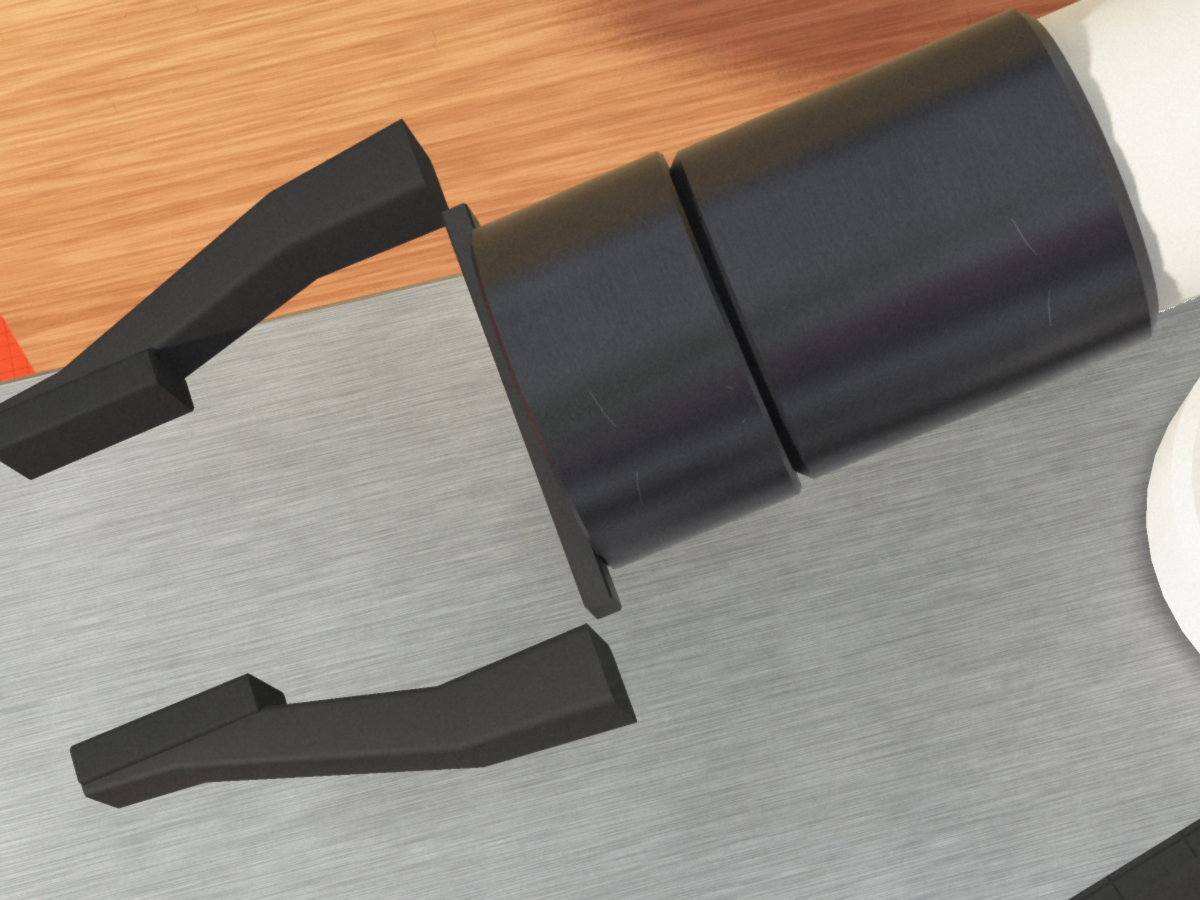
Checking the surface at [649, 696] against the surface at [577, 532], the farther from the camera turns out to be the surface at [649, 696].
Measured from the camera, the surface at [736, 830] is 57.0 centimeters away.
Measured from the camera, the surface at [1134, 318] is 45.4 centimeters away.
